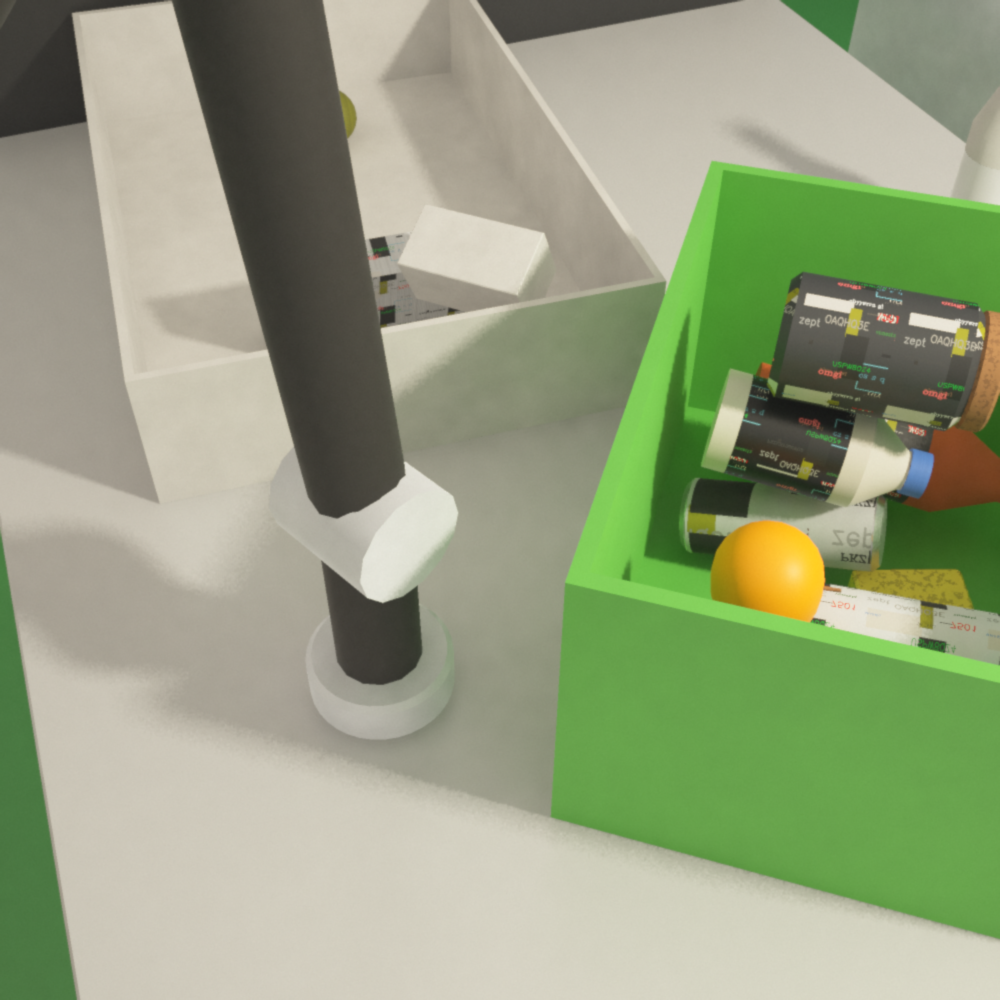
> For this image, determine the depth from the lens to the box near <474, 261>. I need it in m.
0.918 meters
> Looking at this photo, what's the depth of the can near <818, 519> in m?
0.806 meters
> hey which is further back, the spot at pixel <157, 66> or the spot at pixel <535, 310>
the spot at pixel <157, 66>
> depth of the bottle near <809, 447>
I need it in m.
0.761 meters
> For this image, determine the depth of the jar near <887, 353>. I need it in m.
0.704 meters
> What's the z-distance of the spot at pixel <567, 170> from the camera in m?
1.064 meters
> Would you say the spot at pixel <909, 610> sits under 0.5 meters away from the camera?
no
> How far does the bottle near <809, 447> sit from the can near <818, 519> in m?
0.067 meters
